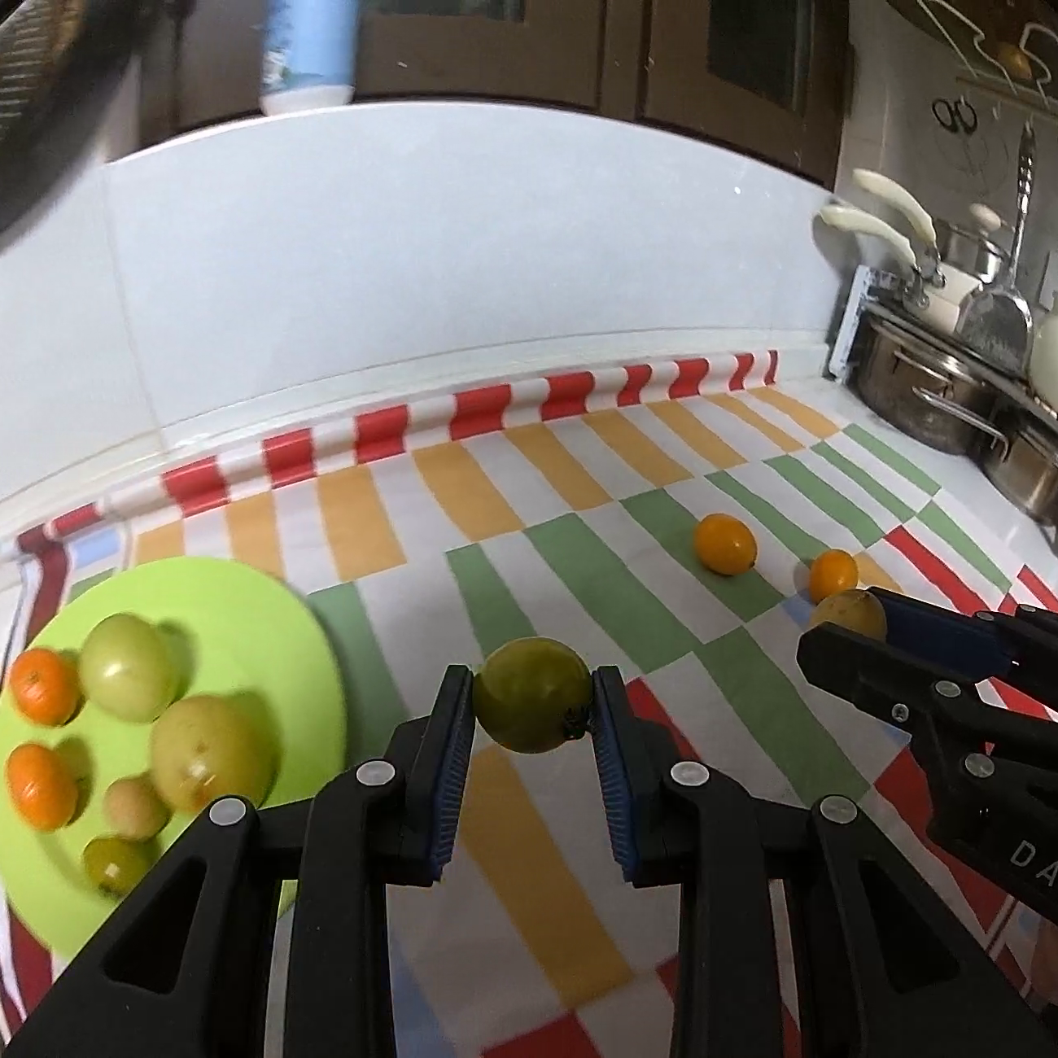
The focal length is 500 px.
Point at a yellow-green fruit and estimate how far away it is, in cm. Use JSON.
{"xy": [535, 684], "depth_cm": 10.9}
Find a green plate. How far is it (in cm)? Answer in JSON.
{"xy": [250, 640], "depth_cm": 20.6}
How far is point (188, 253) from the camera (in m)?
0.202
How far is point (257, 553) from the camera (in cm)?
26.5
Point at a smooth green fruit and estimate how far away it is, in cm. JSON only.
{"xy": [128, 670], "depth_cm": 15.5}
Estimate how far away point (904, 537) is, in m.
0.312
